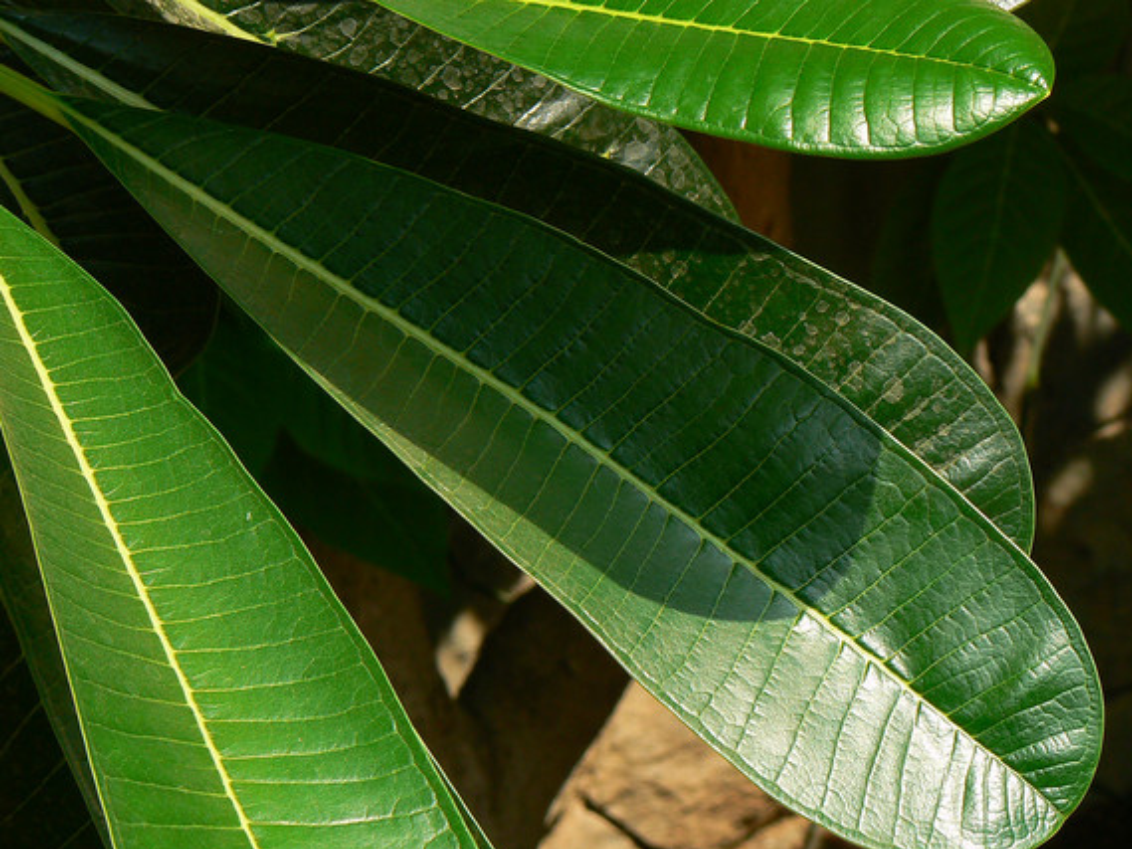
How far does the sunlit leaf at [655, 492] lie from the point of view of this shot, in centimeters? Approximately 36.5 cm.
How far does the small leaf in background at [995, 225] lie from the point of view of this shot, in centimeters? Approximately 68.9 cm.
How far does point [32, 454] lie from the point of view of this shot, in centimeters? Approximately 33.2 cm.
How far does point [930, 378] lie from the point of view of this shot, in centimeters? Approximately 40.3 cm.
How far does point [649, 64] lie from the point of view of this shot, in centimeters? Approximately 34.2 cm.
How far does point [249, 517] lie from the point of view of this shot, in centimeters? Approximately 34.2 cm.
